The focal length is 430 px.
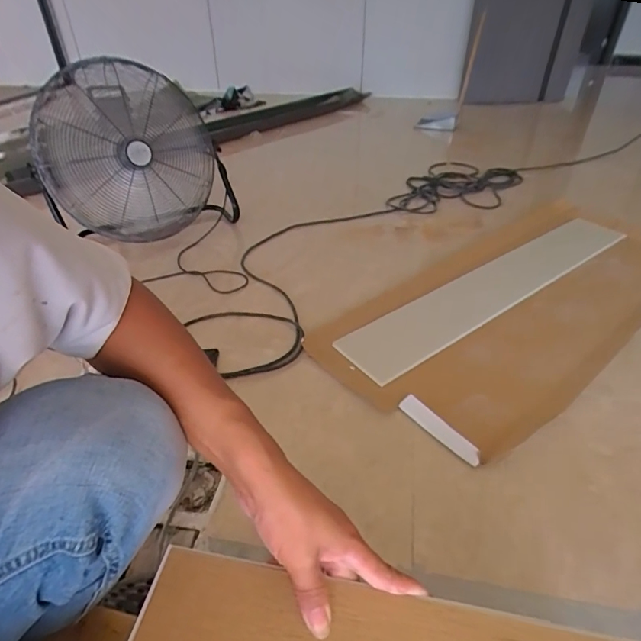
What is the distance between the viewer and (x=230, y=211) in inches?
57.06

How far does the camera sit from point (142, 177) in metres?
1.24

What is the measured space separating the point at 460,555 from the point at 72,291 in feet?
2.20

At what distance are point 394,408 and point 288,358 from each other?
0.26 meters

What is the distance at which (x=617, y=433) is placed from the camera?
841mm

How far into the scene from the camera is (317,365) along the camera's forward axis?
3.227 ft

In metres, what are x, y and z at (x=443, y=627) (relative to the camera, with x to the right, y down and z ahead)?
(0.096, 0.239, 0.334)

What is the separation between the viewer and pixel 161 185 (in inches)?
51.83

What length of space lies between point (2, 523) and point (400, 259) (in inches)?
51.28

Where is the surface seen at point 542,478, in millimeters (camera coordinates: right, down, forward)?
(390, 279, 755)

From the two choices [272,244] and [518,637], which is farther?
[272,244]

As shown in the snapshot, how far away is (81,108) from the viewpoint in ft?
3.79

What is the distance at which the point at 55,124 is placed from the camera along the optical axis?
1157mm

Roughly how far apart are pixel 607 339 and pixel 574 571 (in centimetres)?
61.4

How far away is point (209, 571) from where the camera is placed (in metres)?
0.35

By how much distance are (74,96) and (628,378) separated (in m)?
1.53

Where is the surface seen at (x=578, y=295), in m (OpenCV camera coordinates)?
(0.721, -0.069, 1.200)

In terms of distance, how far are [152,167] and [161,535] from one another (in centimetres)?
99.6

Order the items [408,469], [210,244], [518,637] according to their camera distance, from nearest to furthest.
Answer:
[518,637]
[408,469]
[210,244]

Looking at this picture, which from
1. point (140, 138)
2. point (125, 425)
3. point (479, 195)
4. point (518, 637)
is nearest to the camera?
point (125, 425)

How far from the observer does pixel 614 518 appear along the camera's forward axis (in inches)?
27.90

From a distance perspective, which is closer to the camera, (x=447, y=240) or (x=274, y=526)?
(x=274, y=526)

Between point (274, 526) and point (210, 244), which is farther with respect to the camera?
point (210, 244)
